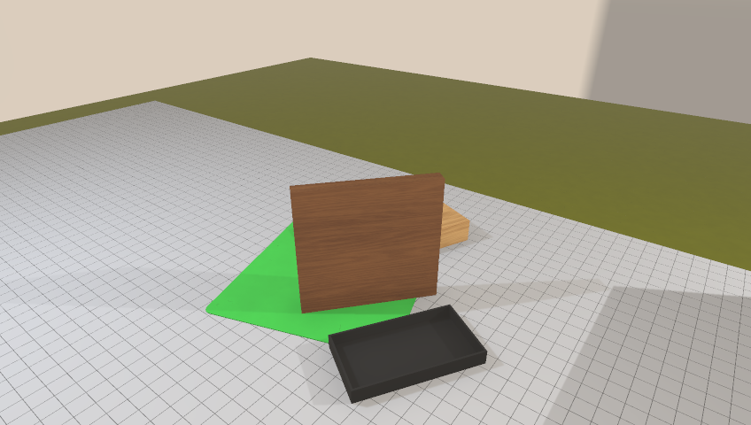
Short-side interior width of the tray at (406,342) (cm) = 8
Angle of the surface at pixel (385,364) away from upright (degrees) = 90
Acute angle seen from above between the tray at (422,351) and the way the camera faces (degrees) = 70
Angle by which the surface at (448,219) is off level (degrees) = 0
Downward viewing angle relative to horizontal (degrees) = 28
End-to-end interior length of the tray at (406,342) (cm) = 15
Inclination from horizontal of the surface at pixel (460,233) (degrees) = 90
